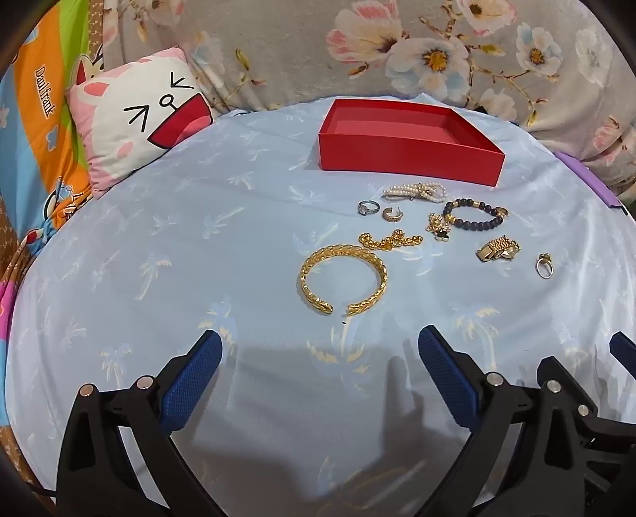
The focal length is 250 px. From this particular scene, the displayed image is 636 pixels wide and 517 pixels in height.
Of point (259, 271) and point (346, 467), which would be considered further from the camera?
point (259, 271)

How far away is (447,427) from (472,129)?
1.345 ft

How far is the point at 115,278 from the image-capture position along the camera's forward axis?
182 millimetres

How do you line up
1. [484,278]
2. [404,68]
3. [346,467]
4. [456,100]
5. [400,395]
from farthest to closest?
1. [456,100]
2. [404,68]
3. [484,278]
4. [400,395]
5. [346,467]

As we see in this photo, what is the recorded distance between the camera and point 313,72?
48.3 cm

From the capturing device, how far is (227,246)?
7.96 inches

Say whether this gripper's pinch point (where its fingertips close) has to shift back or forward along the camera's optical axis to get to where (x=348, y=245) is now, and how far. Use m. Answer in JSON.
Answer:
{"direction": "forward", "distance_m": 0.057}

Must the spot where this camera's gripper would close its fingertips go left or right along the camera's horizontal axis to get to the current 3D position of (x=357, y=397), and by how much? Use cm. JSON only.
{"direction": "right", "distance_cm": 2.1}

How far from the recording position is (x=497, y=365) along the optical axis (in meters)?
0.109

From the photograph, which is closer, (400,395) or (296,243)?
(400,395)

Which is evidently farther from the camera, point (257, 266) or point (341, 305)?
point (257, 266)

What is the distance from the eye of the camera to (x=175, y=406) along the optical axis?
6.2cm

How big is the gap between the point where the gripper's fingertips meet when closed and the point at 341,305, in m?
0.029

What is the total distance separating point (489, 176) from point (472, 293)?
0.652 feet

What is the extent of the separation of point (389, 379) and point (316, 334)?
51 millimetres

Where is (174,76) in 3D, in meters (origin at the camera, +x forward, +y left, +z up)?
(0.391, 0.351, 0.443)

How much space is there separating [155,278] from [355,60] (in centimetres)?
60.6

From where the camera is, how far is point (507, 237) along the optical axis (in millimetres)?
188

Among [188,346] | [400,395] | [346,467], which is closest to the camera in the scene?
[346,467]

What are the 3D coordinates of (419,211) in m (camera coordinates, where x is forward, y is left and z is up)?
(0.222, -0.099, 0.046)

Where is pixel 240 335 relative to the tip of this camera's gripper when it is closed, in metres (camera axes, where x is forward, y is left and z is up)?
(0.013, 0.049, -0.014)

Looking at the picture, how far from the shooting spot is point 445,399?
0.254ft

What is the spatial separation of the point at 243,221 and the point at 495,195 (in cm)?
29.9

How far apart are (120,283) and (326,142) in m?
0.270

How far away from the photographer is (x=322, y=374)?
0.124 metres

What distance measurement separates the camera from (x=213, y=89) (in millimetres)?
522

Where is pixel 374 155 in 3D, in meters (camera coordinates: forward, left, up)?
(0.266, -0.066, 0.122)
